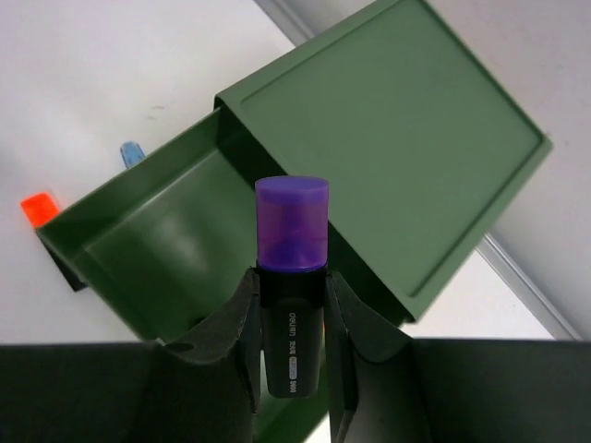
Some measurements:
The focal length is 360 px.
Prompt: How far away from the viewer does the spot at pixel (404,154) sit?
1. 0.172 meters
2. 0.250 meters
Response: 2.

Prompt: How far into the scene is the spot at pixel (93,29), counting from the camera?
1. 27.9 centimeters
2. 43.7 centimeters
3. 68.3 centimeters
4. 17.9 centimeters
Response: 2.

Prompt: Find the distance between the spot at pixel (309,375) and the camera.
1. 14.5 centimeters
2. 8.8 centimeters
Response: 1.

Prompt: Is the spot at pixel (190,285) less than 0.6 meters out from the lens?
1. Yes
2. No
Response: 1.

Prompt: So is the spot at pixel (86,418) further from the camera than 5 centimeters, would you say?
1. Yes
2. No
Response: 2.

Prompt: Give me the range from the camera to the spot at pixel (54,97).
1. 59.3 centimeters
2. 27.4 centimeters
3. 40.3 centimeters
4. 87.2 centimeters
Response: 3.

